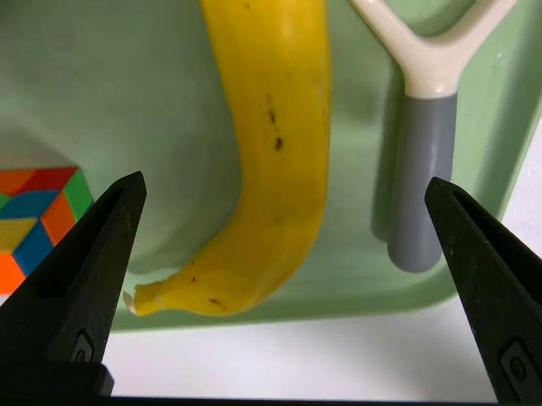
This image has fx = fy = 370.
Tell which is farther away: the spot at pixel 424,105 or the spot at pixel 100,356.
The spot at pixel 424,105

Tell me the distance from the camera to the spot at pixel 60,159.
0.152m

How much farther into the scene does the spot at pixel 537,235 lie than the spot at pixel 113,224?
0.100m

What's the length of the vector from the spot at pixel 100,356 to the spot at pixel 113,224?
0.032m

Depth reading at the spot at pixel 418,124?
0.136m

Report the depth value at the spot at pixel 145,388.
0.268m

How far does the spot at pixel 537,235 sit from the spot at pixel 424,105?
0.112m

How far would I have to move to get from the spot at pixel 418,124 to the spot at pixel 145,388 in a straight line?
0.260m

